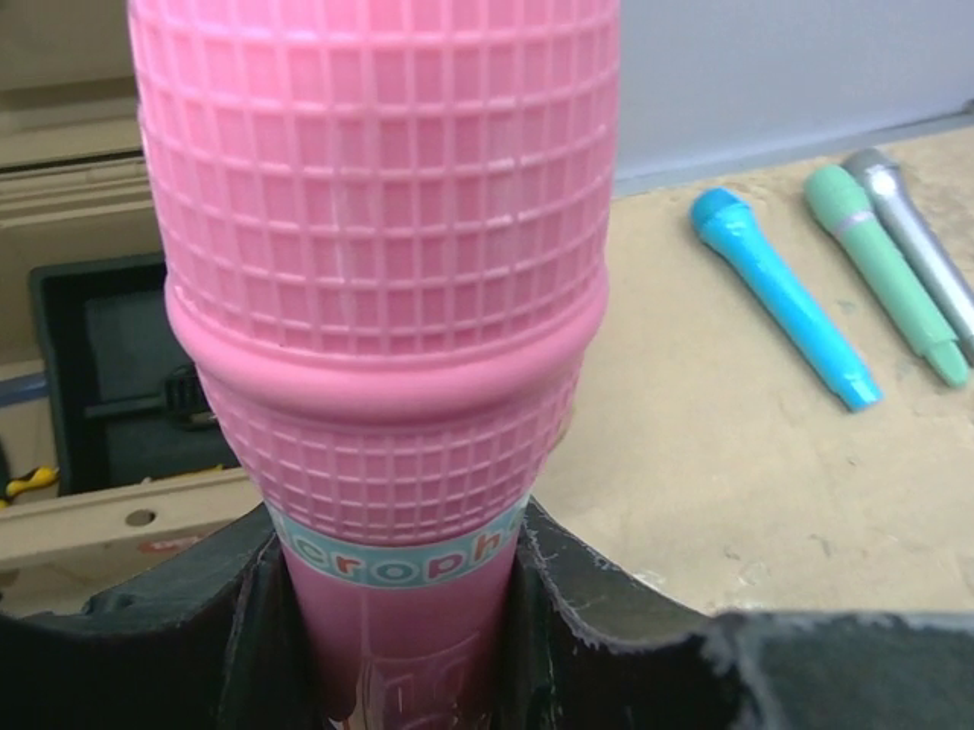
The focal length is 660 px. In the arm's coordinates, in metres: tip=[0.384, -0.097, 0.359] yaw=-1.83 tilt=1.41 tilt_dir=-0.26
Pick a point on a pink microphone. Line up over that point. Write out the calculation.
Pink microphone: pixel (379, 274)
Where the gripper would land: (437, 679)
Error right in the picture: about 0.002 m
Error up in the picture: about -0.019 m (measured parallel to the ground, though from here the point appears above the landing spot)
Picture right, in the arm's axes = (cos(yaw), sin(yaw)) = (cos(-1.83), sin(-1.83)) = (-0.256, -0.967)
Picture up, in the arm's axes = (-sin(yaw), cos(yaw)) = (0.967, -0.256)
Move = error right * picture right + error up * picture up = 0.002 * (-0.256, -0.967) + (-0.019) * (0.967, -0.256) = (-0.019, 0.003) m
New position = tip + move = (0.384, -0.097) + (-0.019, 0.003) = (0.365, -0.094) m
Length of the move = sqrt((-0.019)^2 + 0.003^2) = 0.019 m
Lined up to begin with (within 0.02 m)? 0.019 < 0.02, so yes
